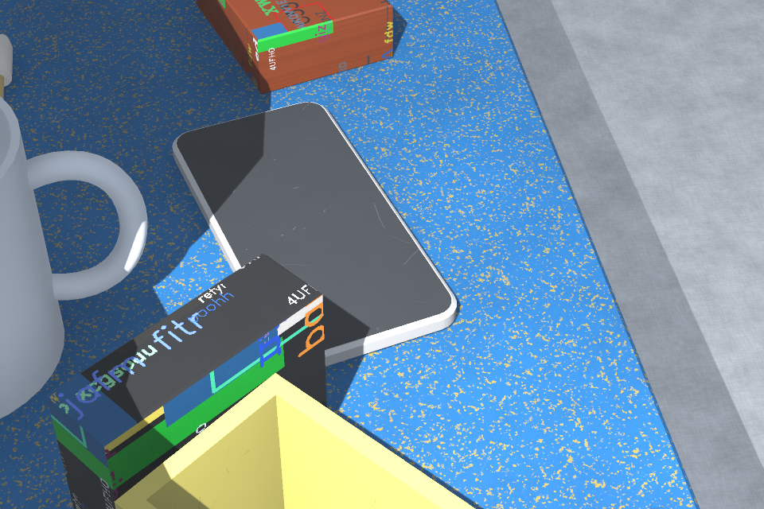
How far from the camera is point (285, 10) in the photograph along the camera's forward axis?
62.3cm

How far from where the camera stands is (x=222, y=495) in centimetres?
40.1

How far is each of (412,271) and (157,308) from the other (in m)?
0.10

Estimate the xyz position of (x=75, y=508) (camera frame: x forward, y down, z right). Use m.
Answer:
(0.437, 0.081, -0.098)

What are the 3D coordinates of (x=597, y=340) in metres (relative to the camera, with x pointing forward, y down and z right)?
(0.511, 0.032, 0.080)

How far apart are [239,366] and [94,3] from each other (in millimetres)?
324

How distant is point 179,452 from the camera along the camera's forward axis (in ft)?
1.25

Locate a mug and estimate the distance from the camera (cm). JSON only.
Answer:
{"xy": [29, 261], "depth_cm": 46.4}

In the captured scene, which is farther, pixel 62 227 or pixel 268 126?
pixel 268 126

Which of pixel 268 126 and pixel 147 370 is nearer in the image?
pixel 147 370

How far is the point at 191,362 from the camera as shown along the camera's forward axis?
410 millimetres

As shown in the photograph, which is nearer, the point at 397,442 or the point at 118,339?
the point at 397,442

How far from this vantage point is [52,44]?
655 millimetres

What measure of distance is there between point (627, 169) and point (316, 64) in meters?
1.34

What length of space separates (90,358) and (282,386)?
0.427 ft

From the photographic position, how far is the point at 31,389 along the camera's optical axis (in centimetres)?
48.8

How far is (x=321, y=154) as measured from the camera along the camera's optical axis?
58.0cm

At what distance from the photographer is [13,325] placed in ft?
1.53
